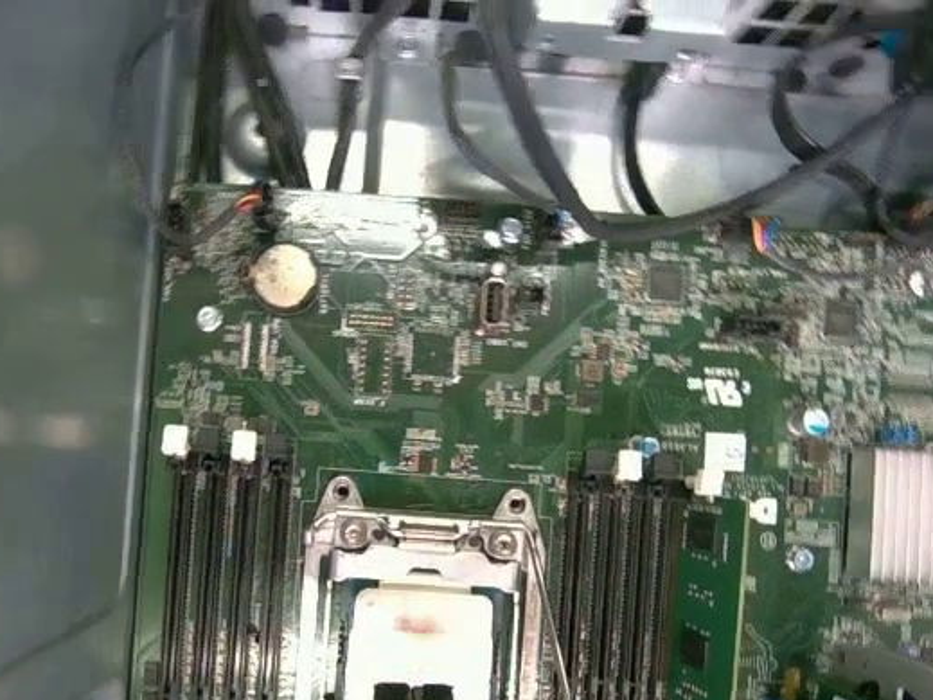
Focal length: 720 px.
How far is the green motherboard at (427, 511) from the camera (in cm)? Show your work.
Real size ~ 23.0 cm
Edges: (144, 497), (882, 536)
Size in the image = sqrt((882 - 144)**2 + (536 - 497)**2) = 739 px
Depth = focal length * real size / size in the image = 720 * 23.0 / 739 = 22.4 cm
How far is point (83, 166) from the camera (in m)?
0.17
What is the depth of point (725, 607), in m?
0.20
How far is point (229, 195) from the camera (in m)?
0.23
